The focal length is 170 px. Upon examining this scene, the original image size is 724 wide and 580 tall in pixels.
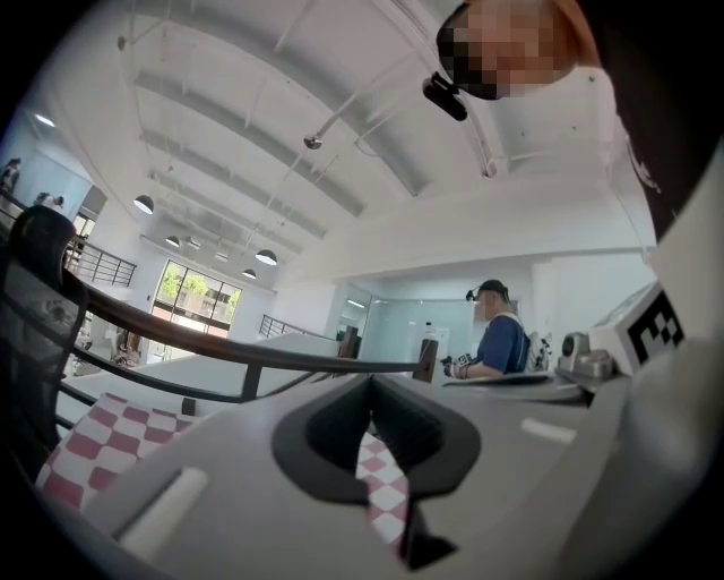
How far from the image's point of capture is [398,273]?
2.65 meters

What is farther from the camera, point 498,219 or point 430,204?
point 430,204

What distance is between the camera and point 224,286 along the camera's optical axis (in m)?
4.47

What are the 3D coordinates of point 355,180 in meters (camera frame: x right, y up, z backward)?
(-0.190, 1.937, -2.709)

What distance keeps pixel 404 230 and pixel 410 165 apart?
98.4 cm

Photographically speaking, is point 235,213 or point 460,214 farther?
point 235,213

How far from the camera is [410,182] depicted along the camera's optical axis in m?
2.38

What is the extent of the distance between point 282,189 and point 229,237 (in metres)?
2.71

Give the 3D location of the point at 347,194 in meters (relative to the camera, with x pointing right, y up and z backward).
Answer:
(-0.367, 1.897, -3.097)

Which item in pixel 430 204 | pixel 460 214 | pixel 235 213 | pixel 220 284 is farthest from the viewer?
pixel 220 284

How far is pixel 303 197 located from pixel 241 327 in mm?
4268

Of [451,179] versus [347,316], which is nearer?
[451,179]

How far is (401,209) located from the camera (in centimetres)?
277.3

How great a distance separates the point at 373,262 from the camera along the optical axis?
2879 millimetres

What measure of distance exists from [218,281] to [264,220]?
2.47 m

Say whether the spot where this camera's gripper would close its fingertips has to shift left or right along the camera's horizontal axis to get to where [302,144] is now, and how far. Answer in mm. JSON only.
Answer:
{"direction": "left", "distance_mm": 1014}

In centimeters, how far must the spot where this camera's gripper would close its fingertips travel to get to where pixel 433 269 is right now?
236.5

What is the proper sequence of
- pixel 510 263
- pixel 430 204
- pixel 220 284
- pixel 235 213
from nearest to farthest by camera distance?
1. pixel 510 263
2. pixel 430 204
3. pixel 235 213
4. pixel 220 284

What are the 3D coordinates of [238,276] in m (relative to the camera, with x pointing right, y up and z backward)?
(-4.132, 0.439, -4.751)

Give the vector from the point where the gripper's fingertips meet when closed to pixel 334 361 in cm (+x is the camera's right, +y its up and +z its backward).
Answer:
(-17.4, -31.4, -72.5)

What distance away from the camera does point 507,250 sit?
1.51m

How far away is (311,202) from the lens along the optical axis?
341.4 centimetres

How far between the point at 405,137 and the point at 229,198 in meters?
4.19

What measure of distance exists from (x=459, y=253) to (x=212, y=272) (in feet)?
20.92

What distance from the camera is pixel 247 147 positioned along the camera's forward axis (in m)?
2.09

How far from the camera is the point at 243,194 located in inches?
116.80

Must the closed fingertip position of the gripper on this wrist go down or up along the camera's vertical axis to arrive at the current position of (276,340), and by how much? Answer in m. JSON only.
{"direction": "down", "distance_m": 0.554}
